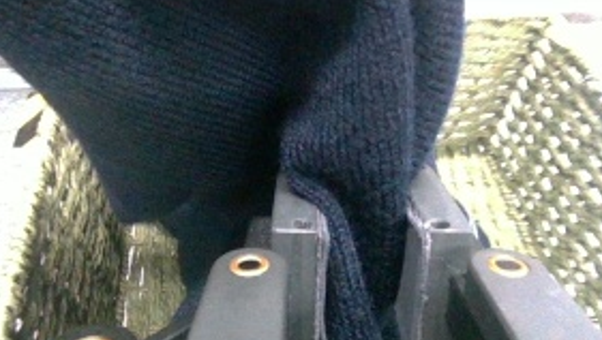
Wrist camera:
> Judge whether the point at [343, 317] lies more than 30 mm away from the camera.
yes
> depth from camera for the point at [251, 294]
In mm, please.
~64 mm
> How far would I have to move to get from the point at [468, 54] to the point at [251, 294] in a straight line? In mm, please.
~251 mm
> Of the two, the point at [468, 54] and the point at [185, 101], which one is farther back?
the point at [468, 54]
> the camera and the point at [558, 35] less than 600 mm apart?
yes
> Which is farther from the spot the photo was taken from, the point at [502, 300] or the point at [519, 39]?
the point at [519, 39]
